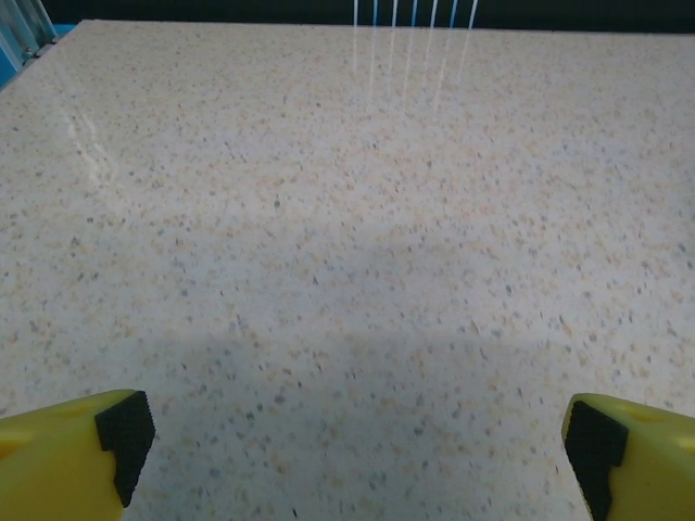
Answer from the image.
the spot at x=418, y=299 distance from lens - 193 mm
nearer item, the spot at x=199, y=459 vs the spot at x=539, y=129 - The spot at x=199, y=459
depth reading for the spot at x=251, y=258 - 207 mm
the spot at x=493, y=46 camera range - 367 mm
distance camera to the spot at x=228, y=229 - 221 mm
